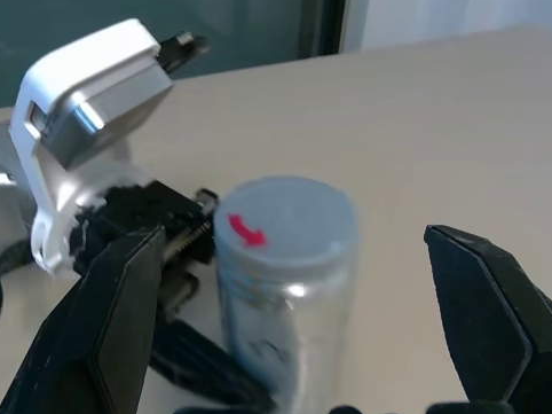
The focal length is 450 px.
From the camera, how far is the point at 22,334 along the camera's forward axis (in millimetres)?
330

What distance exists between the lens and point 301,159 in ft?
1.84

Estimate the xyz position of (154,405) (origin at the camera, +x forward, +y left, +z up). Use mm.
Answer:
(293, 81, -131)

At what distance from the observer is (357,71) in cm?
81.2

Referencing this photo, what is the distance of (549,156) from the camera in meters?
0.59

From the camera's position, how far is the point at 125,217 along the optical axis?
7.26 inches

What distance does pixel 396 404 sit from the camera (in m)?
0.31

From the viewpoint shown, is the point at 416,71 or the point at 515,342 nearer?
the point at 515,342

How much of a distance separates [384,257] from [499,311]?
0.34 meters

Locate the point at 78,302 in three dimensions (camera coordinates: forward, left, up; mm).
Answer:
(87, 39, -19)

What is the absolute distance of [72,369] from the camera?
7.4cm

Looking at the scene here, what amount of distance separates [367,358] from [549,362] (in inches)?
10.64

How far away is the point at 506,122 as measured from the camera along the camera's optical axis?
2.196 ft

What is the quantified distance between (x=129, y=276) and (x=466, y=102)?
72.6 centimetres

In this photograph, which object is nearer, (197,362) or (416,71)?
(197,362)

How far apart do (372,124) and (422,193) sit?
0.553ft

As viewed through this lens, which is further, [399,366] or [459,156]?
[459,156]

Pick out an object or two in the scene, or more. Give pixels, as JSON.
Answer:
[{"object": "cap", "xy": [285, 223]}]
